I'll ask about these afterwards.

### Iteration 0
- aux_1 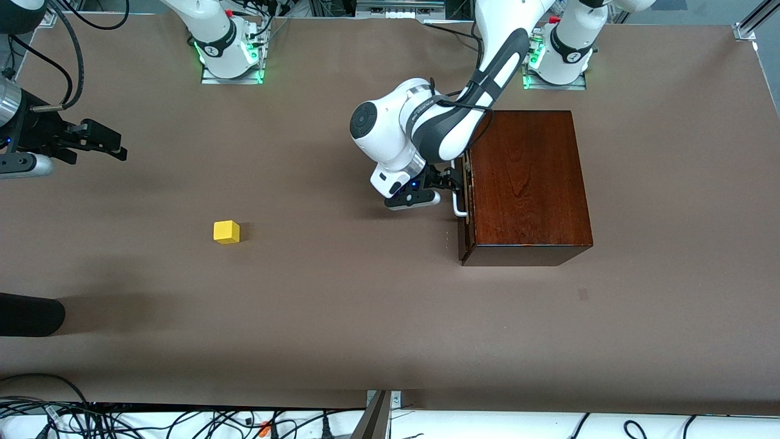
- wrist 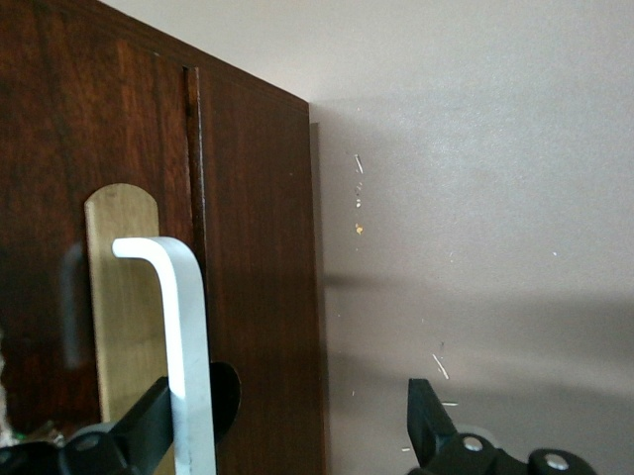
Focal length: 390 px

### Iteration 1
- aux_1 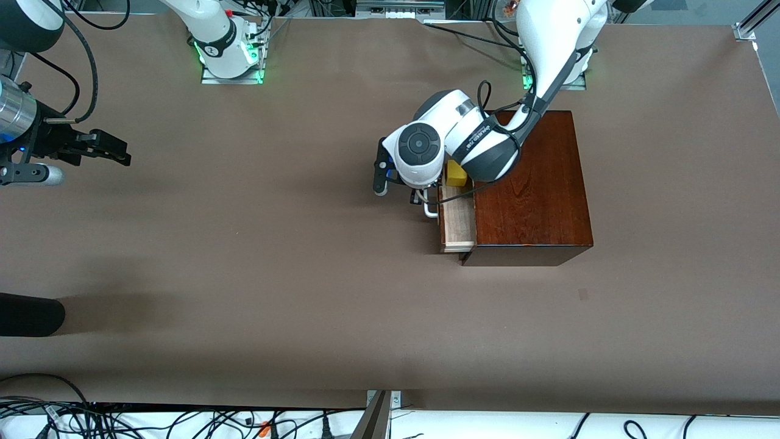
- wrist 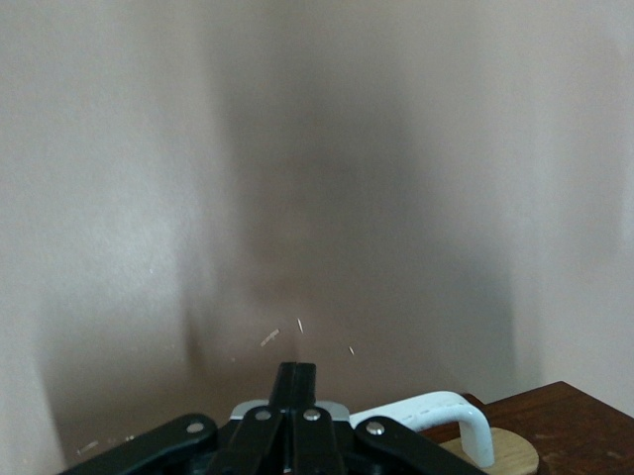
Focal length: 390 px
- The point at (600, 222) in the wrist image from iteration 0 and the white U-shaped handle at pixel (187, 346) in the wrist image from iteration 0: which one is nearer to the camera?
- The white U-shaped handle at pixel (187, 346) in the wrist image from iteration 0.
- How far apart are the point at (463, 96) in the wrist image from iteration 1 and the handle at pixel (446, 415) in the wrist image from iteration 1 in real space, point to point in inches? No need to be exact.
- 9 inches.
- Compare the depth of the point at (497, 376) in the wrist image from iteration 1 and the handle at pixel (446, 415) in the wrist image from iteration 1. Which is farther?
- The point at (497, 376) in the wrist image from iteration 1.
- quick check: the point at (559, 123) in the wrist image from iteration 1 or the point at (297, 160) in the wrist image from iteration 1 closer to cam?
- The point at (297, 160) in the wrist image from iteration 1.
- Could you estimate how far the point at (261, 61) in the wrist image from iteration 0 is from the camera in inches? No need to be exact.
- 12 inches.
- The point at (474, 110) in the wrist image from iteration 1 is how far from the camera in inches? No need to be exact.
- 12 inches.
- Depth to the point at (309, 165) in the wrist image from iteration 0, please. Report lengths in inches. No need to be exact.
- 10 inches.
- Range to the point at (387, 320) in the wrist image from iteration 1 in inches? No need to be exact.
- 12 inches.
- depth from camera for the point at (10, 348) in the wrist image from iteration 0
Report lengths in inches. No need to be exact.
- 4 inches.
